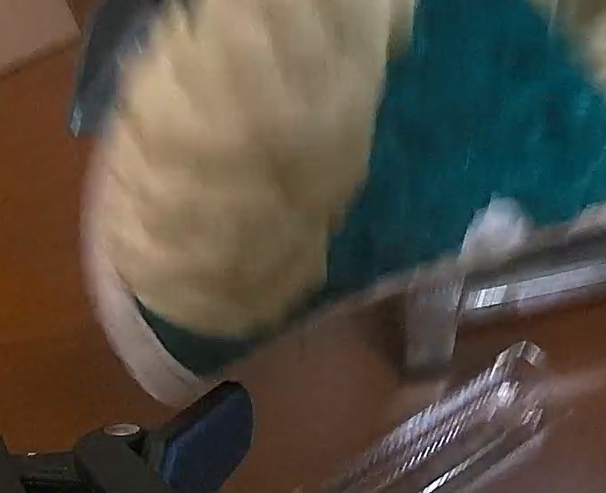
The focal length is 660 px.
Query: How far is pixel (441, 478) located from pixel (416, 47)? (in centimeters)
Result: 32.1 cm.
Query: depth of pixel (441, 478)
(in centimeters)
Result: 39.1 cm.
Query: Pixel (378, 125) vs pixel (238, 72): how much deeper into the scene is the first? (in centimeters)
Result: 2.1 cm.
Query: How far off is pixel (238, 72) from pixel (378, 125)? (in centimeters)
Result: 3.7 cm.
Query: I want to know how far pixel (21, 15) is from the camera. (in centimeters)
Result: 59.5 cm.
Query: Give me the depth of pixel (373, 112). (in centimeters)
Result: 14.5 cm.
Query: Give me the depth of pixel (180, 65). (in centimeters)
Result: 13.2 cm.
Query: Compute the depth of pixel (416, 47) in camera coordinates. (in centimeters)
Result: 13.7 cm.
